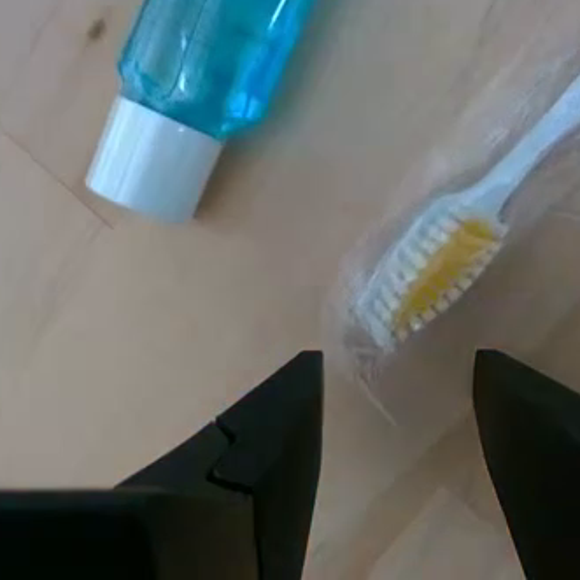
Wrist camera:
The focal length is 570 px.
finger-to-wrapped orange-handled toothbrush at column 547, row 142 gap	51 millimetres.
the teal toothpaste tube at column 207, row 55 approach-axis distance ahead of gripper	13 millimetres.
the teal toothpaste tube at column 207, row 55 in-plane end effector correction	Left 35 millimetres, up 57 millimetres.
